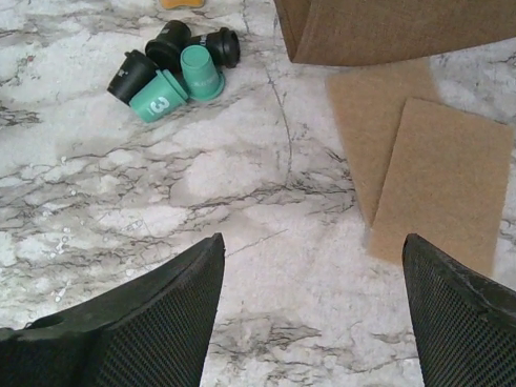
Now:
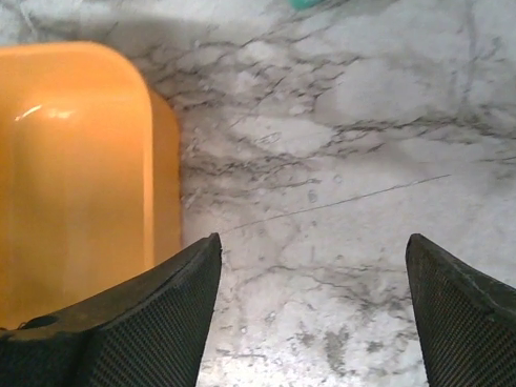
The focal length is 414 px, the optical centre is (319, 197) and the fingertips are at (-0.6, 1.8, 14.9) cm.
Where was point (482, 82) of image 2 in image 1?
[300, 156]
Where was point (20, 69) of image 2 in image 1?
out of view
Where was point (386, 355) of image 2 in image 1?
out of view
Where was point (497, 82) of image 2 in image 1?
[311, 154]
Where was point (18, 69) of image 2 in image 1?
out of view
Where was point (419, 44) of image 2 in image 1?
[248, 135]
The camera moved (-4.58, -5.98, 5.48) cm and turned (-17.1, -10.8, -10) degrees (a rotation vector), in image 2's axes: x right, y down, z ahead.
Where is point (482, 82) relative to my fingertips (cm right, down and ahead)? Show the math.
In image 1: (300, 156)
Lens distortion: small
Corrected for the turn = (300, 156) rotated by (17.1, 10.8, 10) degrees = (400, 27)
Parallax in x = 400 - 482 = -82 px
Pixels from centre = 400 - 319 = 81 px
Depth = (focal length × move right - pixels from centre × move ahead) / parallax = (414 × (-4.58) - 81 × 5.48) / (-82) = (-1896.12 - 443.88) / (-82) = -2340 / (-82) = 28.5 cm
Right of the camera = (x - centre x) × depth / focal length = (482 - 319) × 28.5 / 414 = 11.2 cm
Down from the camera = (y - centre y) × depth / focal length = (82 - 197) × 28.5 / 414 = -7.9 cm
Offset = (right, down, depth) - fingertips = (11.2, -7.9, 28.5) - (-0.6, 1.8, 14.9) = (11.8, -9.7, 13.6) cm
Between the fingers? no
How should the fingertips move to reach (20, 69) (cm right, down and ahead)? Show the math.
In image 1: out of view, so can't triangulate
Depth ≈ 26.8 cm
Right of the camera ≈ -19.7 cm
Down from the camera ≈ -8.4 cm
Offset = (right, down, depth) - fingertips = (-19.7, -8.4, 26.8) - (-0.6, 1.8, 14.9) = (-19.1, -10.2, 11.9) cm
Between the fingers? no
